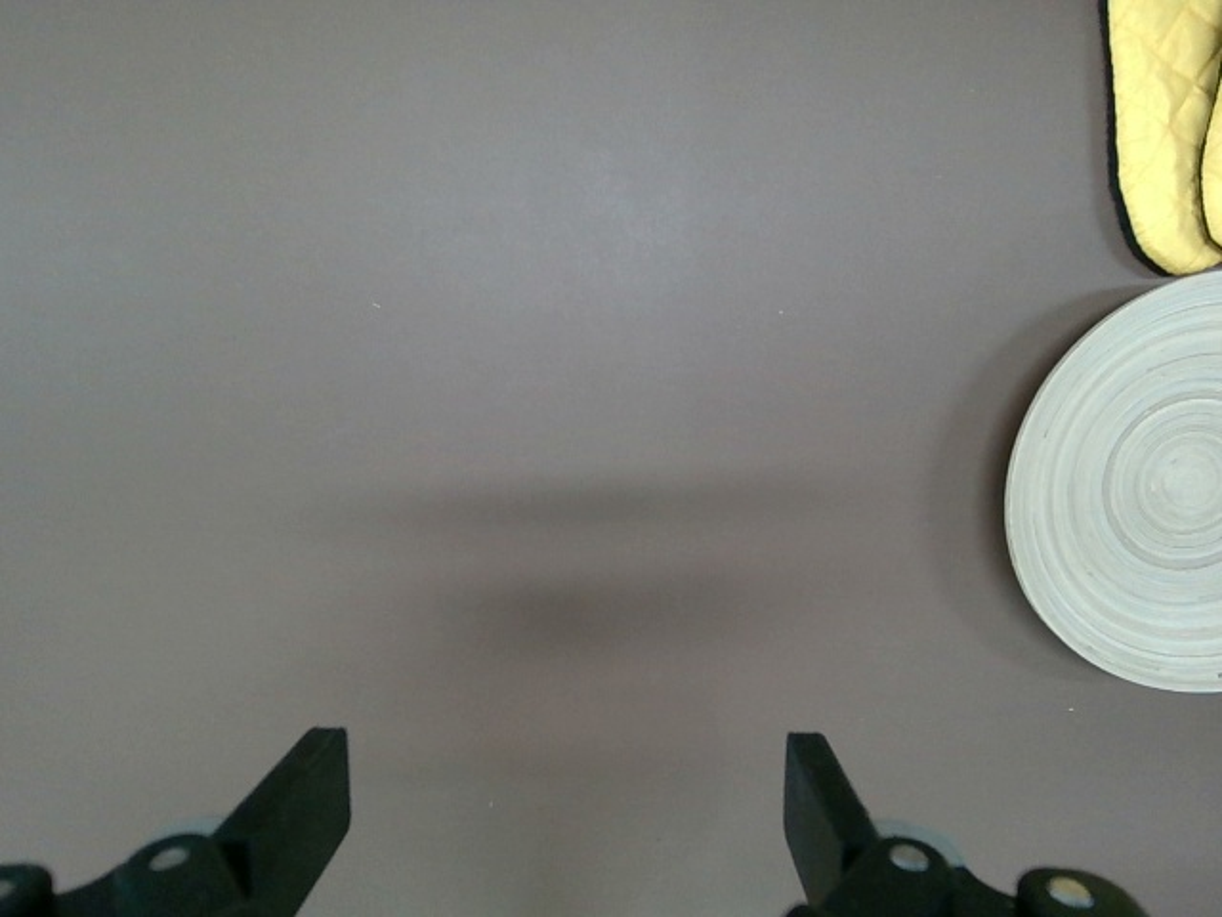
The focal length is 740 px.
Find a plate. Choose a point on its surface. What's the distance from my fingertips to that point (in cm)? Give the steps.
Where the fingertips would meet: pixel (570, 746), depth ~ 16.4 cm
Plate: pixel (1114, 486), depth ~ 52.6 cm
Ahead = object depth - fingertip depth = 52.6 - 16.4 = 36.2 cm
Right of the fingertips ~ 36.7 cm
Down from the fingertips ~ -4.8 cm
Total distance = sqrt(ahead**2 + right**2 + down**2) = sqrt(36.2**2 + 36.7**2 + (-4.8)**2) = 51.8 cm
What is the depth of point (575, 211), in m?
0.503
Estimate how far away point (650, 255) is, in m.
0.509
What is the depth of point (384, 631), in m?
0.550
